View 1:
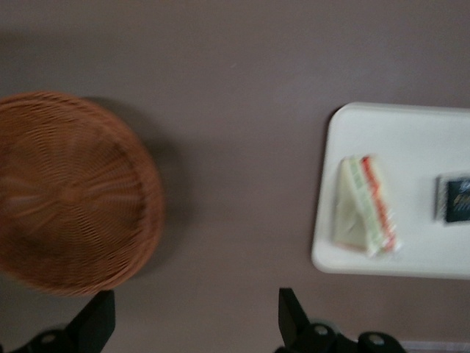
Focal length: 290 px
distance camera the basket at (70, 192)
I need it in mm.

431 mm

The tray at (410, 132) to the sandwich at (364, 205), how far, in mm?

127 mm

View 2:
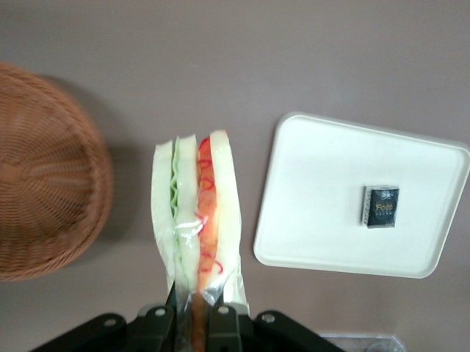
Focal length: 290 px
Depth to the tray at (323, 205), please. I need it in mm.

505 mm

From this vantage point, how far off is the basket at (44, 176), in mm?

416 mm

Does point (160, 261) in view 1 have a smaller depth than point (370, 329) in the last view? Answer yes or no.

yes

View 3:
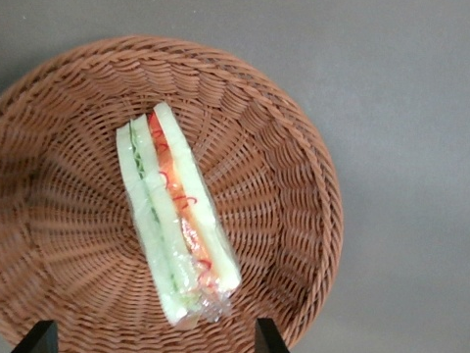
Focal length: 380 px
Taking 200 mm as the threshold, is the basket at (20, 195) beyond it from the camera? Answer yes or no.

yes

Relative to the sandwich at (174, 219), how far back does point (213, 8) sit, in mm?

67 mm

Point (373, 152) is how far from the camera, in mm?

344 mm

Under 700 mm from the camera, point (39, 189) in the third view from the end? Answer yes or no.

yes

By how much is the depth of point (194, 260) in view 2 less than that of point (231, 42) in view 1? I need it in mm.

264 mm

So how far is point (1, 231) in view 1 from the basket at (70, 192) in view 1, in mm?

121 mm

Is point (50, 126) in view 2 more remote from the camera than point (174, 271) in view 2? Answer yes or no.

yes

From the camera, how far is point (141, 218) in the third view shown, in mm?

242 mm

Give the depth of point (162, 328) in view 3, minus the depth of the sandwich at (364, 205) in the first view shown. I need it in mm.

-99 mm

